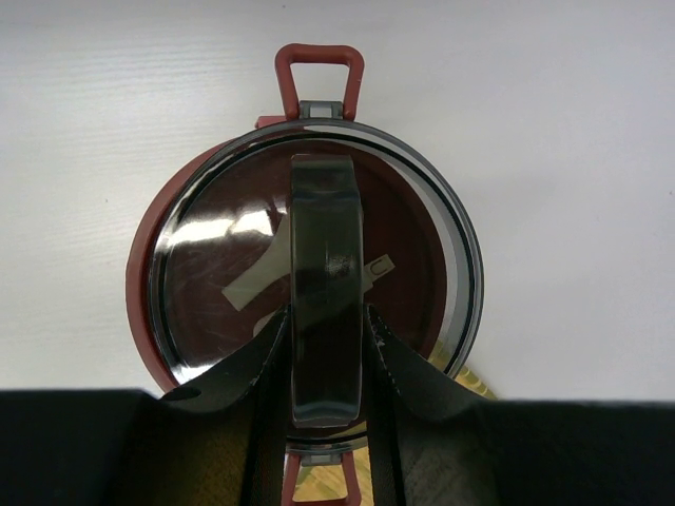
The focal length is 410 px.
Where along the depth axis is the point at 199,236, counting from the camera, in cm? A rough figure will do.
Looks like 17 cm.

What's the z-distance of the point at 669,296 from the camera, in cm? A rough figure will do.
41 cm from the camera.

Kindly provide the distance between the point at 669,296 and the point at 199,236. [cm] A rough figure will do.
I'd say 46 cm.

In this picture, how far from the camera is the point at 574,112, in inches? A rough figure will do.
Maybe 15 in.

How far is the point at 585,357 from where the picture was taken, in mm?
I'd estimate 402 mm.

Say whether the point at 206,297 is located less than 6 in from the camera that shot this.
no

